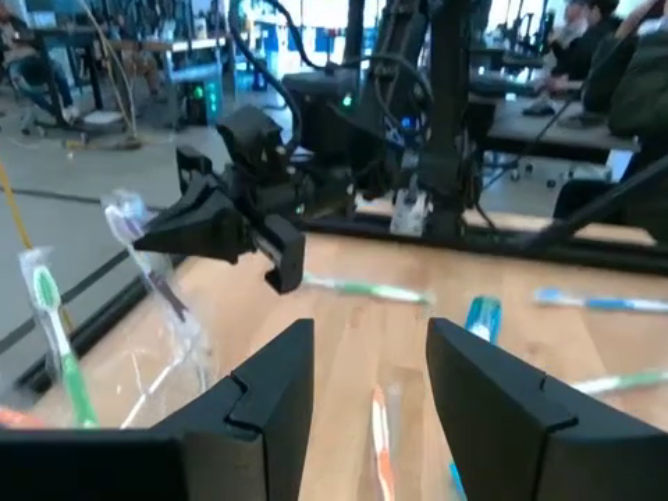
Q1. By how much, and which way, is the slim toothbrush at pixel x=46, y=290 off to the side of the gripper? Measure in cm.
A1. left 21.1

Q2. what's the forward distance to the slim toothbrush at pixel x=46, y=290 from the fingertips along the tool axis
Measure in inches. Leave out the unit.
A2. 7.7

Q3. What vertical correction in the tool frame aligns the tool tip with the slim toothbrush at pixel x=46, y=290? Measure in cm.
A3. down 7.8

